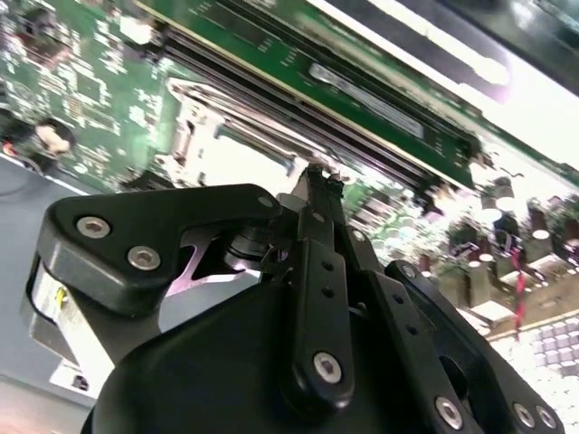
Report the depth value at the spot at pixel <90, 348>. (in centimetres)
about 6.7cm
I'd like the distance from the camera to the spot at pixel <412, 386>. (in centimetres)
about 6.7cm
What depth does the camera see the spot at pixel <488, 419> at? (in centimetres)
about 7.8cm
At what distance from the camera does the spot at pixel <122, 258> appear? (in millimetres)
about 70mm
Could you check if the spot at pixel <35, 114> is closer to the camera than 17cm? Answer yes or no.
no
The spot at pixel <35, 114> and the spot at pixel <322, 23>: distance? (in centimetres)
about 18.3cm
